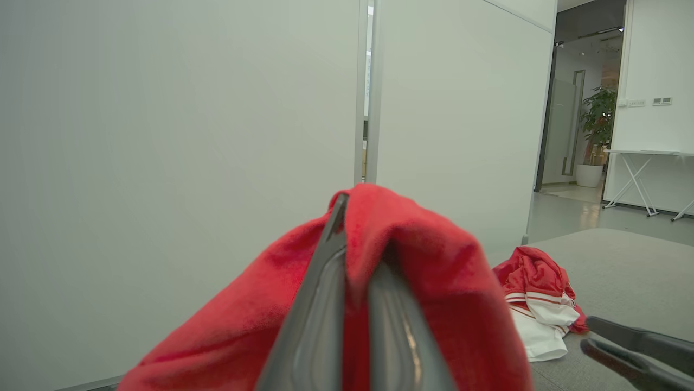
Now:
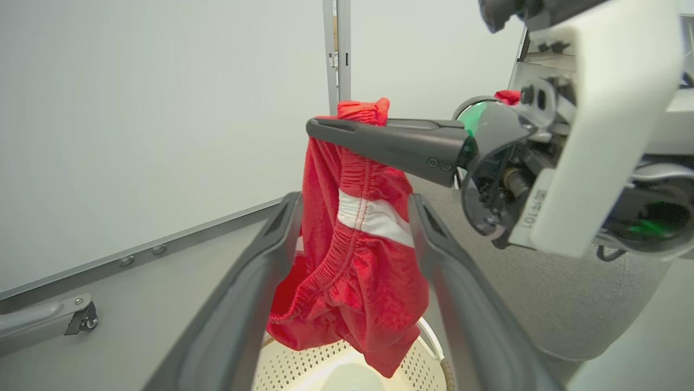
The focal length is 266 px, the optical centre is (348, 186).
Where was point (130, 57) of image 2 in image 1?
[186, 188]
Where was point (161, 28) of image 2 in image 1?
[218, 168]
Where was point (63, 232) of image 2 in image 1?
[68, 341]
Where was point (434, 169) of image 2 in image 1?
moved
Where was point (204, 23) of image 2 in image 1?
[254, 165]
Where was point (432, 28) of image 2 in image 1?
[449, 173]
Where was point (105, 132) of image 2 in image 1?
[143, 249]
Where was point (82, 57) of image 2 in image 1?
[146, 185]
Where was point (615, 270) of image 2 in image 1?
out of view
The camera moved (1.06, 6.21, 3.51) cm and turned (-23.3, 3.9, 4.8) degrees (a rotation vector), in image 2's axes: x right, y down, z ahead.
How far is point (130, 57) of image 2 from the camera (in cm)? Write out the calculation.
Match in image 1: (186, 188)
Lens distortion: too large to triangulate
Estimated depth ≈ 53.1 cm
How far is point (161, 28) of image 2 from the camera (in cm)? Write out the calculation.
Match in image 1: (218, 168)
Lens distortion: too large to triangulate
Estimated depth ≈ 53.8 cm
